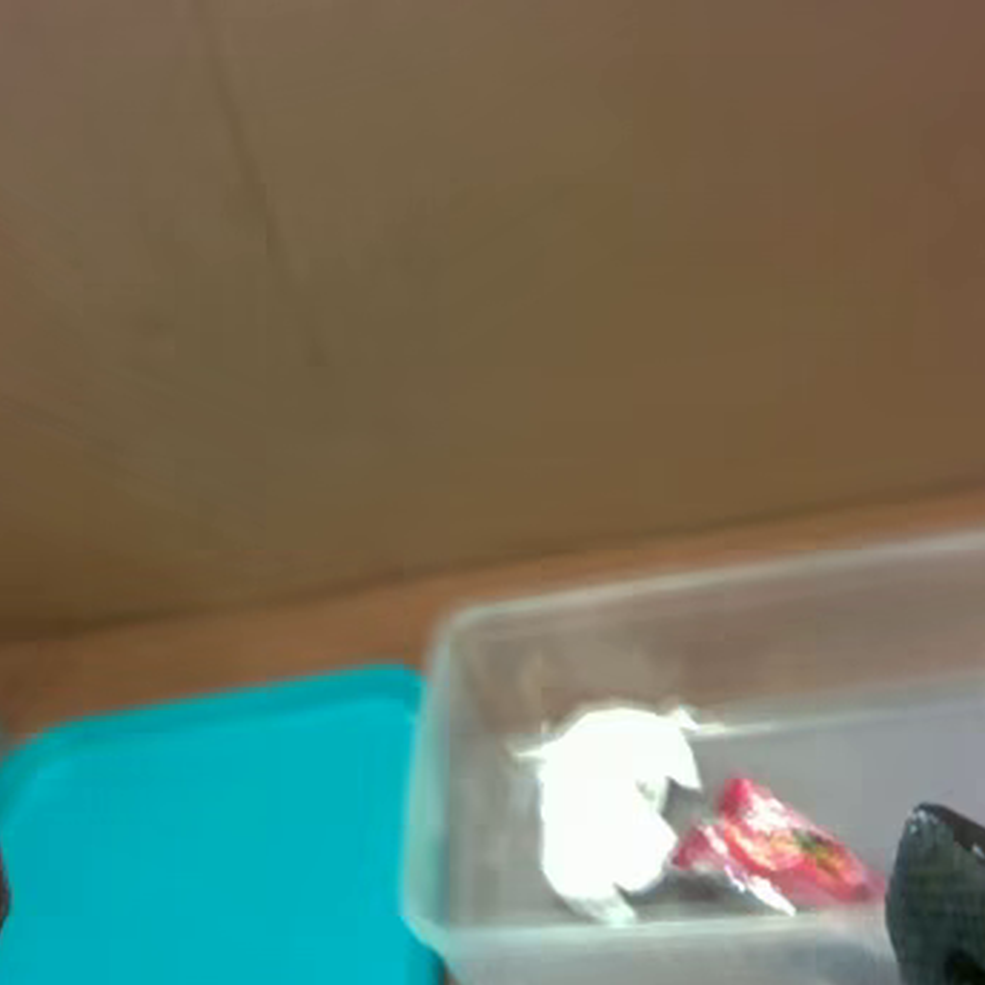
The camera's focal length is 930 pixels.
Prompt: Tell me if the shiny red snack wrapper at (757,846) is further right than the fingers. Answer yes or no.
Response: Yes

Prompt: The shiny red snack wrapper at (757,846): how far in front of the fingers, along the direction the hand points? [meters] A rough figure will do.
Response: 0.23 m from the fingertips.

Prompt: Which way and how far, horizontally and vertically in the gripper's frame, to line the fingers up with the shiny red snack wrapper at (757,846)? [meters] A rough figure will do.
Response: You'd move 0.13 m right and 0.23 m down.

